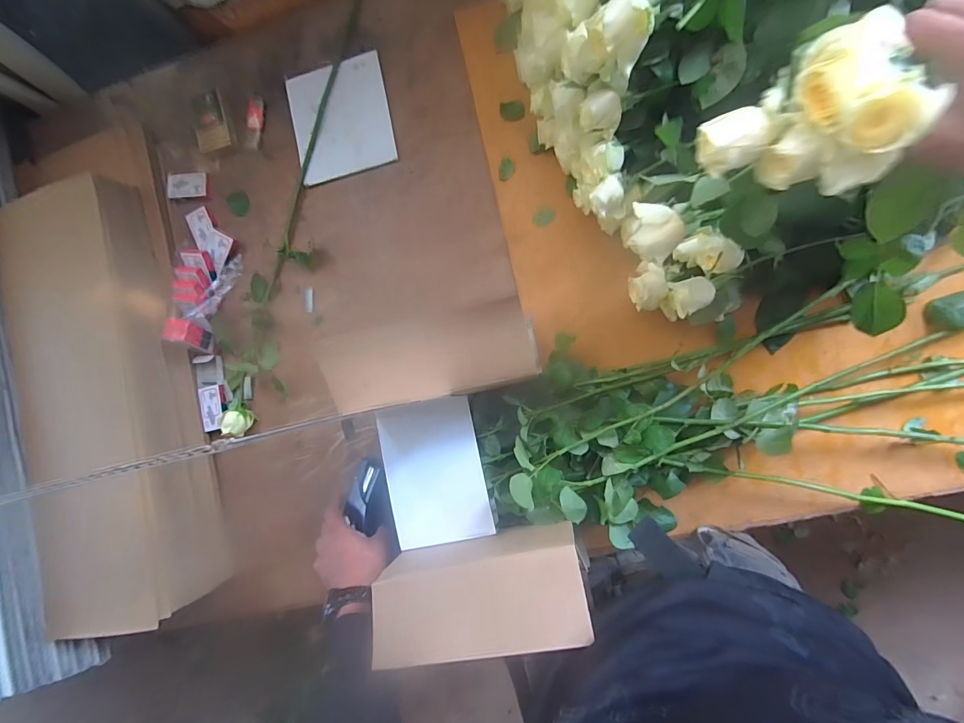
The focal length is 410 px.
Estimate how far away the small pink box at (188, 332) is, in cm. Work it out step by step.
Edges: (163, 327), (213, 340)
Real size ≈ 7.8 cm
Size in pixels = √((213 - 163)² + (340 - 327)²) = 52 px
Depth = focal length × real size / size in pixels = 410 × 7.8 / 52 = 61.5 cm
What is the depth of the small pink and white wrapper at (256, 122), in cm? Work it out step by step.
Edges: (256, 96), (255, 149)
Real size ≈ 8.5 cm
Size in pixels = √((256 - 255)² + (149 - 96)²) = 53 px
Depth = focal length × real size / size in pixels = 410 × 8.5 / 53 = 65.8 cm
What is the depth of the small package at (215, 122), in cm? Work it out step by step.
Edges: (201, 94), (219, 152)
Real size ≈ 9.9 cm
Size in pixels = √((219 - 201)² + (152 - 94)²) = 61 px
Depth = focal length × real size / size in pixels = 410 × 9.9 / 61 = 66.5 cm
